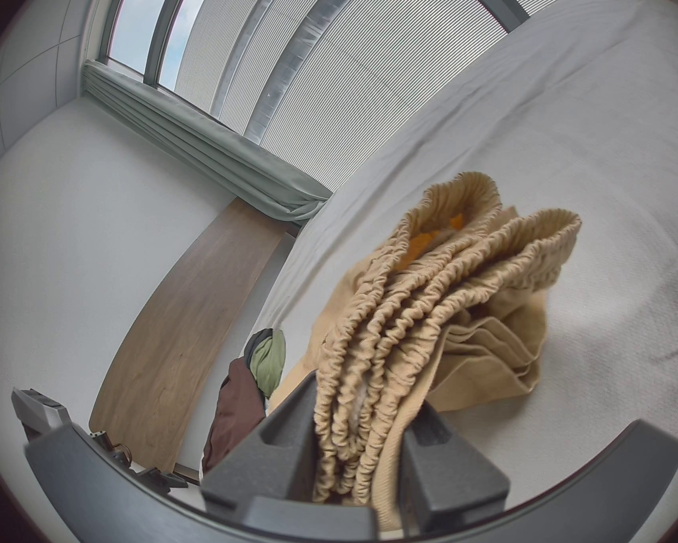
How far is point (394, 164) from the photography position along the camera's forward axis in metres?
0.491

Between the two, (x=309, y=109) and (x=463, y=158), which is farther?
(x=309, y=109)

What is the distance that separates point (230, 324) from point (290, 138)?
1.015 metres

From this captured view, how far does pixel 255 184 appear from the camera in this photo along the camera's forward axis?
1.099m

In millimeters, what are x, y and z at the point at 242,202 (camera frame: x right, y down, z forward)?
(-615, -431, 1197)

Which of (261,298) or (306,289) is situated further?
(261,298)

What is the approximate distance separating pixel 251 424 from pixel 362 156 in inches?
45.95

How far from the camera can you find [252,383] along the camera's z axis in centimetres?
39.6

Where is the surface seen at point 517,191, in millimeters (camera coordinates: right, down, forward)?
(157, -69, 134)

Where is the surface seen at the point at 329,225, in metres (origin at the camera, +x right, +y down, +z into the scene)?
(-0.036, -0.158, 0.706)

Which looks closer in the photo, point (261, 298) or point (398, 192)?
point (398, 192)

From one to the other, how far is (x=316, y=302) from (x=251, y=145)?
3.528ft

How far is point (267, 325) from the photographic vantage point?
640mm

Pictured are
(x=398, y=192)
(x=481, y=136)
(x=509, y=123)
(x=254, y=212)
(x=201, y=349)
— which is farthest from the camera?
(x=254, y=212)

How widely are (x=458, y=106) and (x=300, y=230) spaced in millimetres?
1077

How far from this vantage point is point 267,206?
3.807 ft

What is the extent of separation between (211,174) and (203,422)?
1288 mm

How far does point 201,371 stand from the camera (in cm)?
72.7

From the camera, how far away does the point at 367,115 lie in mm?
842

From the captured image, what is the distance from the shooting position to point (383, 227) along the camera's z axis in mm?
331

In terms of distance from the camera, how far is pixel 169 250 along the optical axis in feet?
2.856

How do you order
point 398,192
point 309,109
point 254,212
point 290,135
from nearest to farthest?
point 398,192, point 309,109, point 290,135, point 254,212

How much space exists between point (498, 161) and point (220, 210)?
1.325 meters
